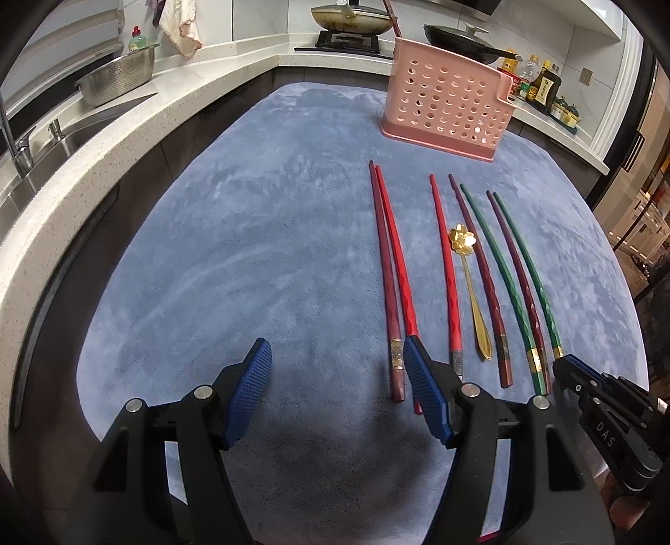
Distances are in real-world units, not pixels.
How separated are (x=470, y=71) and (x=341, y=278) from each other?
0.300 metres

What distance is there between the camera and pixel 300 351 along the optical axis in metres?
0.150

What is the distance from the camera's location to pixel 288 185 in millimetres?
236

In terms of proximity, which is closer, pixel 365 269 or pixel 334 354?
pixel 334 354

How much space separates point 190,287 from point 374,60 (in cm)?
73.5

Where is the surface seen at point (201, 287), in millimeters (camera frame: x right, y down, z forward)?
(-97, 11, 168)

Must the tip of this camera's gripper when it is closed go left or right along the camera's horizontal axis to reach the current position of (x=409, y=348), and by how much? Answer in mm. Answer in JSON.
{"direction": "right", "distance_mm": 34}

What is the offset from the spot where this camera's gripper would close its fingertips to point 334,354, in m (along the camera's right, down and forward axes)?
(0.000, 0.015, 0.020)

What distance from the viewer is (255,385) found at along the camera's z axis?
0.097m

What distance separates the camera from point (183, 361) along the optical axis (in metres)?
0.137

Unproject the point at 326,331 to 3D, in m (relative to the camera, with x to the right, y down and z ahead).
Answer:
(-0.006, 0.037, 0.159)

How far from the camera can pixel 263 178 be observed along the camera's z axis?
24.1 cm

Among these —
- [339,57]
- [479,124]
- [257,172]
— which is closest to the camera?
[257,172]

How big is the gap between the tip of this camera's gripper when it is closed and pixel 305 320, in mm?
37

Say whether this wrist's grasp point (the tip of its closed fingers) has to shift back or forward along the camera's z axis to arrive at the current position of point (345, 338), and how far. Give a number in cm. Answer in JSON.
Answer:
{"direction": "forward", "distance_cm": 2.7}

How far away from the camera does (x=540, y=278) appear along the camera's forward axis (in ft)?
0.655

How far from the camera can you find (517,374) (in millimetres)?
146

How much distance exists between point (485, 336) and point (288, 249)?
16.1 centimetres

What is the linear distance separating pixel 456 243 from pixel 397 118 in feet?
0.660

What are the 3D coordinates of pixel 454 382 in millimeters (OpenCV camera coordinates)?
(43, 40, 80)

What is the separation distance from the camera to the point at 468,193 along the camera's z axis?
0.261 metres

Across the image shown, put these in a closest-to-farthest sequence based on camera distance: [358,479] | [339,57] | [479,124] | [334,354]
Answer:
[358,479] < [334,354] < [479,124] < [339,57]

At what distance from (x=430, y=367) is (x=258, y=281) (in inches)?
5.03

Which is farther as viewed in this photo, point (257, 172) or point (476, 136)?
point (476, 136)

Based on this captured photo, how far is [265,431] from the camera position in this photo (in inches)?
4.77

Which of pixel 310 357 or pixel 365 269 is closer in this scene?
pixel 310 357

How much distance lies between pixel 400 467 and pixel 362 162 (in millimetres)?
283
